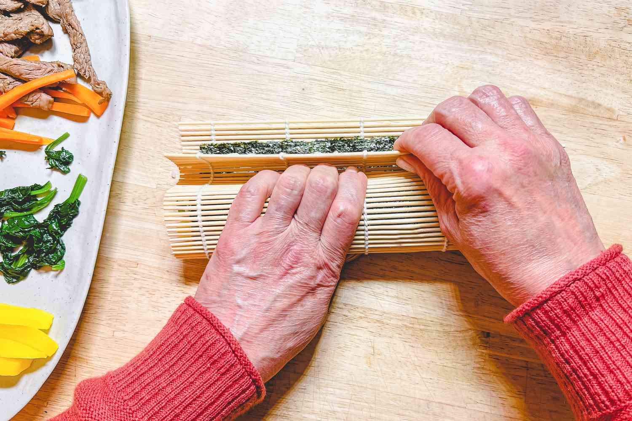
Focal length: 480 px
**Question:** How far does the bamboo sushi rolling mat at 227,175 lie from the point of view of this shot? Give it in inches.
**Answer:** Somewhere near 15.1 inches.

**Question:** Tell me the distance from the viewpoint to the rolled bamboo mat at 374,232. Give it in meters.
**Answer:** About 0.361 meters from the camera.

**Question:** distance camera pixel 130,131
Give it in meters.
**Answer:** It's roughly 0.416 meters from the lens.

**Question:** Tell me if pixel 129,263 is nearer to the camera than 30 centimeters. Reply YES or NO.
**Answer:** NO

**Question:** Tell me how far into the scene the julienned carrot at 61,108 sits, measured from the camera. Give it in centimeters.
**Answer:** Looks like 40.6 centimeters.

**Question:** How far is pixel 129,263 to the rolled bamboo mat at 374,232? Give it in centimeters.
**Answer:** Around 21.0 centimeters.

